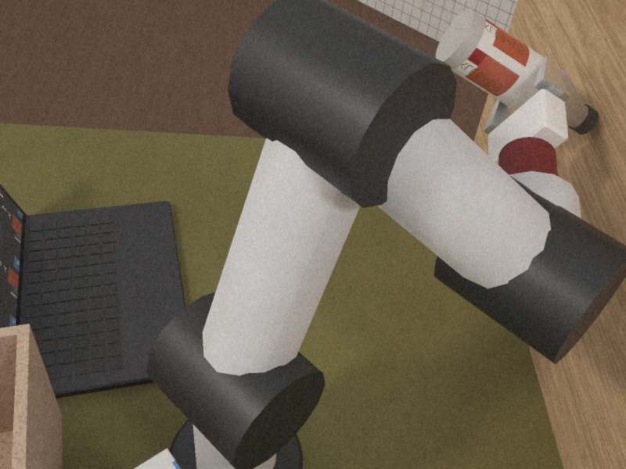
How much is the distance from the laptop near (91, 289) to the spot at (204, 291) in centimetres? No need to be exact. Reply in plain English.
That's roughly 14cm.
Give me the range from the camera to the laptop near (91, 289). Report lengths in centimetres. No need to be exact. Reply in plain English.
About 88cm.
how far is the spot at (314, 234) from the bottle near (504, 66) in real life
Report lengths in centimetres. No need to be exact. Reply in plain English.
Around 31cm.
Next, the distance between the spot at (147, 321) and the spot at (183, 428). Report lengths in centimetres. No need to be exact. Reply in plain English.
That's roughly 17cm.
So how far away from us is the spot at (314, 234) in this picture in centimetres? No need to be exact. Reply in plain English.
The spot at (314, 234) sits about 49cm away.
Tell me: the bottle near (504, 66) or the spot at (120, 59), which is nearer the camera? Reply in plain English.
The bottle near (504, 66), by the look of it.
